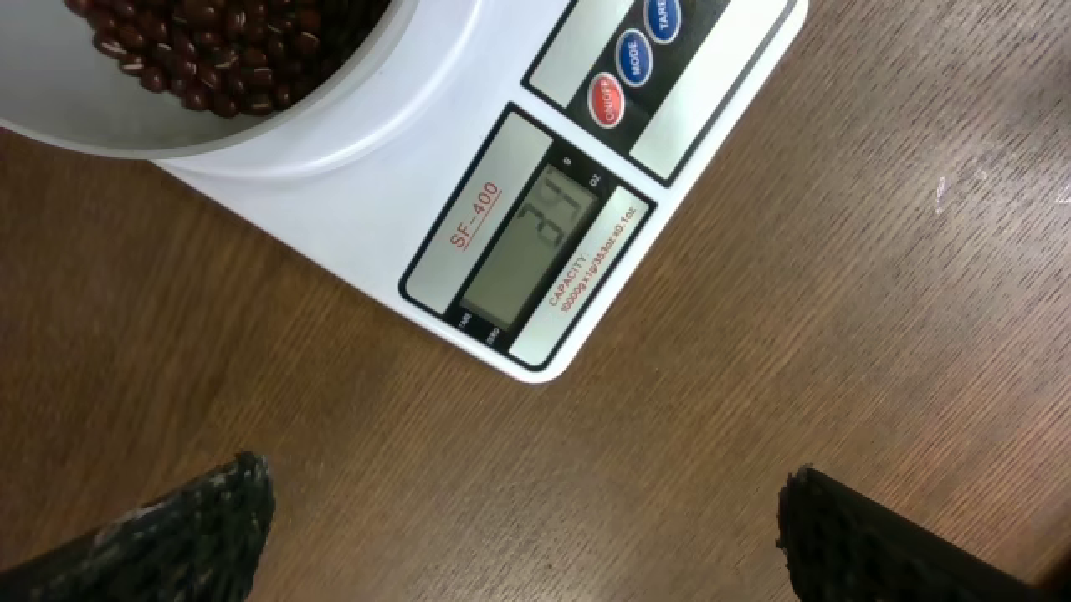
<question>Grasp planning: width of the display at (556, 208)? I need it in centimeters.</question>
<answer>Looks like 1.9 centimeters.</answer>
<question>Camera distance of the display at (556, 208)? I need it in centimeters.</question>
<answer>Estimated at 17.0 centimeters.</answer>
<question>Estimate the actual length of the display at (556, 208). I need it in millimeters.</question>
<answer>It measures roughly 51 millimeters.</answer>
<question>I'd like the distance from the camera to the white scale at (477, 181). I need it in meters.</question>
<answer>About 0.165 meters from the camera.</answer>
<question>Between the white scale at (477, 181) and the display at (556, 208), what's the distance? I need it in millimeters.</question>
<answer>I'd say 26 millimeters.</answer>
